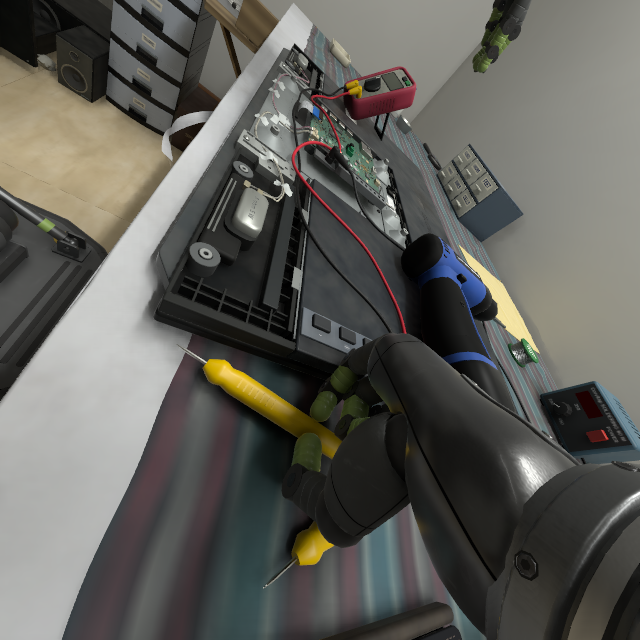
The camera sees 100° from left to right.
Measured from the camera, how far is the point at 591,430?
443 millimetres

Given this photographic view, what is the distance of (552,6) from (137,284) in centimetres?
201.5

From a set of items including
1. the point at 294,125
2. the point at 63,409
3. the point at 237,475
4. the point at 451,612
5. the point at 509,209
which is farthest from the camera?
the point at 509,209

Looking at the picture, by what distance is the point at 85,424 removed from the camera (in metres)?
0.118

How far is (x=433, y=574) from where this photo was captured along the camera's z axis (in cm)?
18.9

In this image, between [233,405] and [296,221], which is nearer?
[233,405]

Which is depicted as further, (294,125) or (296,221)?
(294,125)

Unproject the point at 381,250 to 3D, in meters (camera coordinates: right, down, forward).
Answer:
(0.076, -0.086, 0.332)

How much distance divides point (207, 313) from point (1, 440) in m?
0.090

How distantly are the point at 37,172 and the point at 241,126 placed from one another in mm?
1140

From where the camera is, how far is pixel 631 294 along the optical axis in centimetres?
62.9

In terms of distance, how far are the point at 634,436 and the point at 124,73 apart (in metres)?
2.017

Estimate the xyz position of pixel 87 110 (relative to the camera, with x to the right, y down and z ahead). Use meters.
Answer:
(-1.026, -0.924, 1.182)

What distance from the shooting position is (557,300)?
2.445 ft

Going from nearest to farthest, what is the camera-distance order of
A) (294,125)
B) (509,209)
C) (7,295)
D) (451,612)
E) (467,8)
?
(451,612)
(294,125)
(7,295)
(509,209)
(467,8)

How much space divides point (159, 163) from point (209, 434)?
5.176 ft

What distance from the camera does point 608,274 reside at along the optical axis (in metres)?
0.677

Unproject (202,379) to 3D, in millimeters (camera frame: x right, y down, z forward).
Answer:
(-68, 35, 156)

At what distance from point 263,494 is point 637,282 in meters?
0.931

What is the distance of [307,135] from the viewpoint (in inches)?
15.39

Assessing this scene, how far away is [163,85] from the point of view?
1219 millimetres

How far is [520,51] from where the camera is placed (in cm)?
122.1

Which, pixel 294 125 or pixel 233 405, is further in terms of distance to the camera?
pixel 294 125
